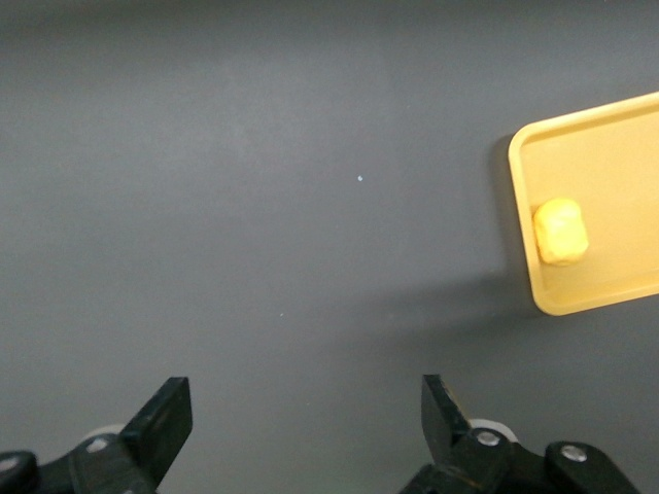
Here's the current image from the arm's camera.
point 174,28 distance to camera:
534 millimetres
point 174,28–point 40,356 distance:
520 millimetres
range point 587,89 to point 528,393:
439 millimetres
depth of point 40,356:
601 millimetres
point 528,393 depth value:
593 millimetres
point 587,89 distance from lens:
534 millimetres
